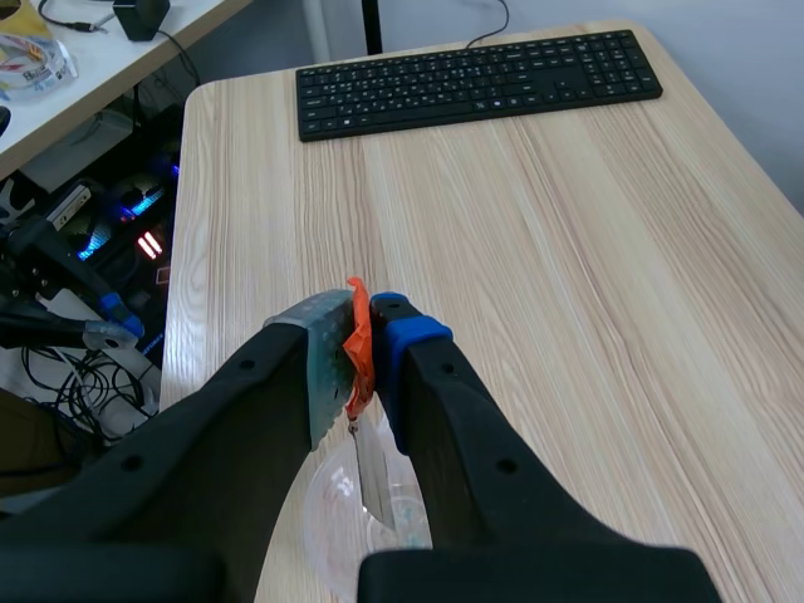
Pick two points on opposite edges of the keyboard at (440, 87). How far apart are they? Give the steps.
Actual size ≈ 41.6 cm
Edges: (298, 105), (647, 63)
Apparent size = √((647 - 298)² + (105 - 63)²) = 352 px
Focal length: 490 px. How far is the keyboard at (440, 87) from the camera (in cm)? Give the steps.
Distance = focal length · actual size / apparent size = 490 · 41.6 / 352 = 57.9 cm
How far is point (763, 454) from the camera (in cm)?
35.0
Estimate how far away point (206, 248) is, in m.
0.480
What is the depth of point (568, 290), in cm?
43.2
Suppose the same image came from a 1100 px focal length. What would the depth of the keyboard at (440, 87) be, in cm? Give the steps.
Distance = focal length · actual size / apparent size = 1100 · 41.6 / 352 = 130.0 cm
